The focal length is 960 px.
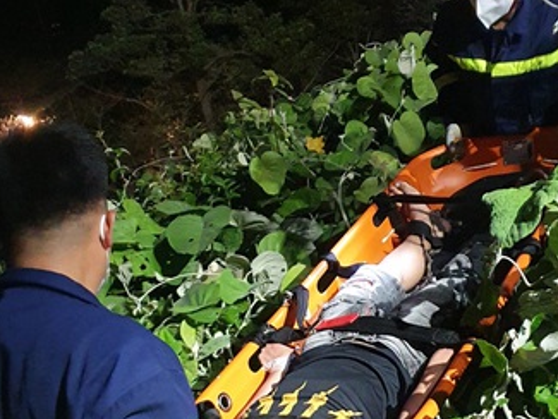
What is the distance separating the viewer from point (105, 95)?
23.8ft

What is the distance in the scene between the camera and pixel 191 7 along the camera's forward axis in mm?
6974

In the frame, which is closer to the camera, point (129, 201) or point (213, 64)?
point (129, 201)

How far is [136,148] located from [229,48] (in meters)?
0.98

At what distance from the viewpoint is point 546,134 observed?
301 cm

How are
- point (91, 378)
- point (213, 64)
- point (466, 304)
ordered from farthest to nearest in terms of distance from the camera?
1. point (213, 64)
2. point (466, 304)
3. point (91, 378)

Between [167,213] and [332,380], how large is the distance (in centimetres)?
149

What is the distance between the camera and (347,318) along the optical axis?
2460 mm

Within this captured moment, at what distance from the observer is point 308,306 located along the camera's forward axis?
8.61 ft

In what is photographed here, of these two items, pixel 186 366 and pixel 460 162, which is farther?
pixel 460 162

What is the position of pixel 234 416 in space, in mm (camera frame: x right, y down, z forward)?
(-104, 483, 2239)

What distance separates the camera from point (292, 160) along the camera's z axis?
12.4 feet

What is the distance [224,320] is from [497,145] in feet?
3.52

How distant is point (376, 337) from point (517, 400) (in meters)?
0.70

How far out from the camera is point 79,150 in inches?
57.7

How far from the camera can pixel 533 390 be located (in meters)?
1.63

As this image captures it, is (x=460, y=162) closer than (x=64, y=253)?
No

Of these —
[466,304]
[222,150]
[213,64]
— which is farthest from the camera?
[213,64]

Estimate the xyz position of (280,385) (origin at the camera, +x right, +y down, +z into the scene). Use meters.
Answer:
(0.00, 0.41, 2.22)

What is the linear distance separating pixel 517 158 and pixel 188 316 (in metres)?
1.17

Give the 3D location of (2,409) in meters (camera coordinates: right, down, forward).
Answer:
(-0.39, 0.29, 1.39)

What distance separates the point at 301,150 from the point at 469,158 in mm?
1001

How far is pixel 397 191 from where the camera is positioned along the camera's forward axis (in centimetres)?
306
